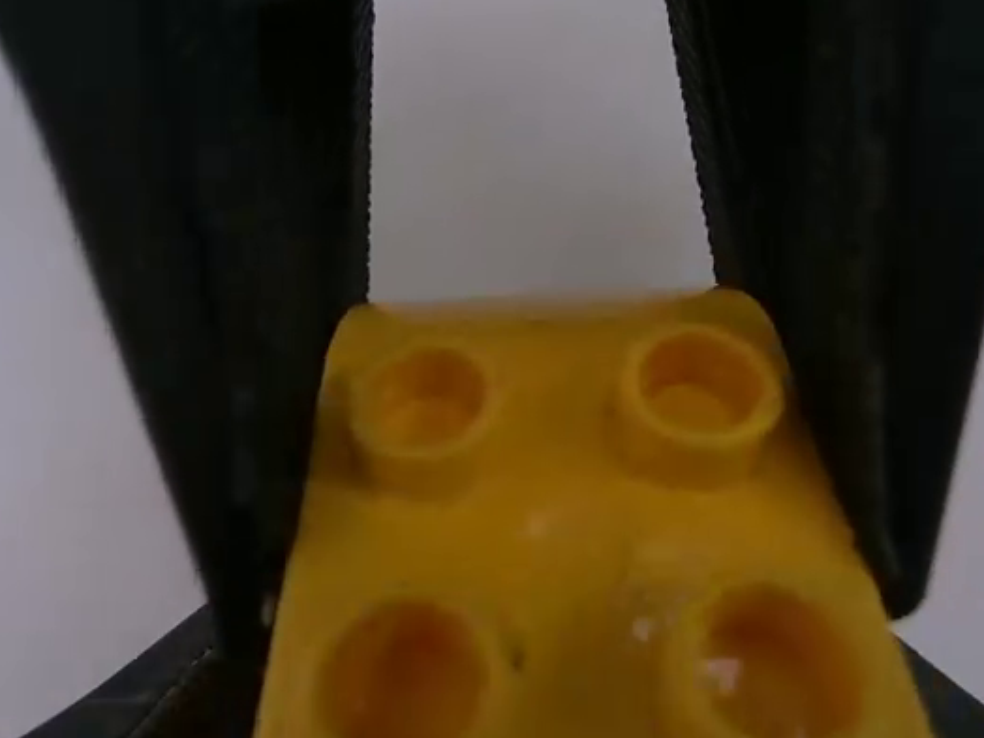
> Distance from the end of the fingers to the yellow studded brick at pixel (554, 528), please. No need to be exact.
From the fingertips, the distance to the yellow studded brick at pixel (554, 528) comes to 5 centimetres.
